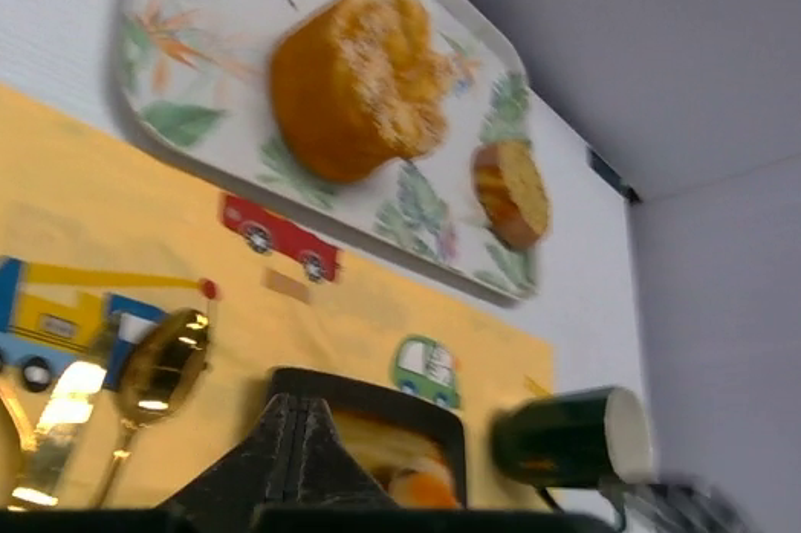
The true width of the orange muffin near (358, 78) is 11.9 centimetres.
